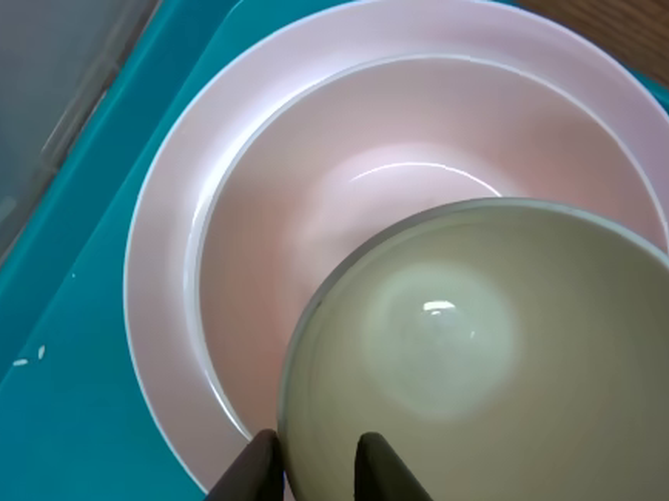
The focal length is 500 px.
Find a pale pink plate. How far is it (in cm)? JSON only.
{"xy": [158, 355], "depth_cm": 16.9}
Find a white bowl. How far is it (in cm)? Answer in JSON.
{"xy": [538, 355], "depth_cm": 13.3}
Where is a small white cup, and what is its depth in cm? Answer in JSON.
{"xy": [506, 384], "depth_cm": 14.0}
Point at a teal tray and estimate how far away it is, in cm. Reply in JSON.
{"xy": [13, 447], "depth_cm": 19.3}
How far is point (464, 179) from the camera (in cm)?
17.2
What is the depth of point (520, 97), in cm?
15.9
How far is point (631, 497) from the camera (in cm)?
10.5
